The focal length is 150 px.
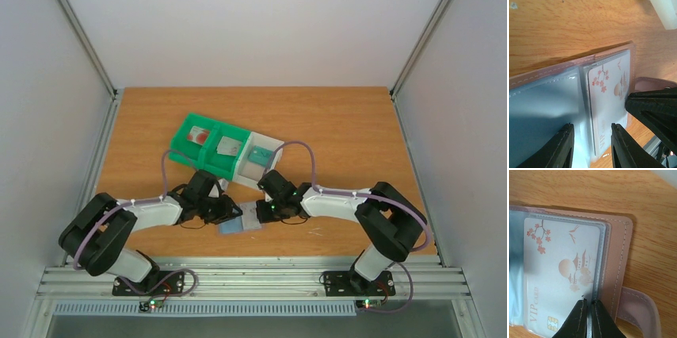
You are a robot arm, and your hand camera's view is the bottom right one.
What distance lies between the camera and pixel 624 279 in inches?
3.55

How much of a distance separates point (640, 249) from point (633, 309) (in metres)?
0.035

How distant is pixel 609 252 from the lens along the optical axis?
86mm

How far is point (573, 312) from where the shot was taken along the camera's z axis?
0.245ft

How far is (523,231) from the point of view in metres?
0.104

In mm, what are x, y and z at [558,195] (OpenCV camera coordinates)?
(-23, -39, 98)

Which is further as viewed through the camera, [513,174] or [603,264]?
[513,174]

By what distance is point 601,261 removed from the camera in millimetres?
87

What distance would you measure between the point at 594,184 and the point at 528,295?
0.089 m

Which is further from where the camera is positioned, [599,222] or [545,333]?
[545,333]

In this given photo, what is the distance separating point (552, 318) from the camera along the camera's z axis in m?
0.105

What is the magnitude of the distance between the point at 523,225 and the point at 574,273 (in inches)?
1.98

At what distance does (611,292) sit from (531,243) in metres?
0.062

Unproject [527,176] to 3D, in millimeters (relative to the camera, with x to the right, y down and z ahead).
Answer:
(-47, -56, 105)

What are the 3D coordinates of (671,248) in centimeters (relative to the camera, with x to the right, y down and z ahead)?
(4.1, -0.3, 7.8)

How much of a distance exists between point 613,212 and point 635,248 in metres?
0.024

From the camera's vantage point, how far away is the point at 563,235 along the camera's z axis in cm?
9.2

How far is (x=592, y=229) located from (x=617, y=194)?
24 mm

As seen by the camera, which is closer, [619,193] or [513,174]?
[619,193]

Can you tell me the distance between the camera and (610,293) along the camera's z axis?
9.0 centimetres

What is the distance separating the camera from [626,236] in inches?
3.29
